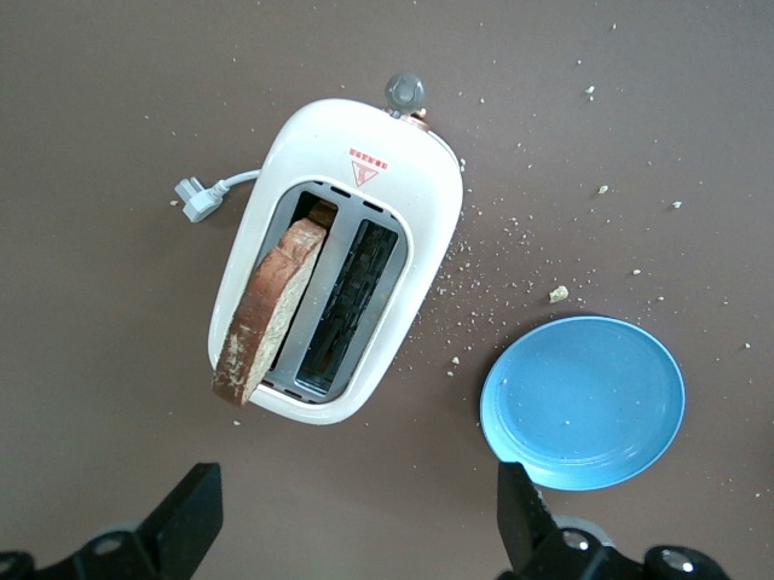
Is it a move to the right to line the TCP up with the blue plate near (584,395)?
a. No
b. Yes
Answer: b
How far away along the pointing direction is the blue plate near (584,395) from the gripper fingertips?
a. 7.8 cm
b. 31.2 cm
c. 15.6 cm
Answer: b
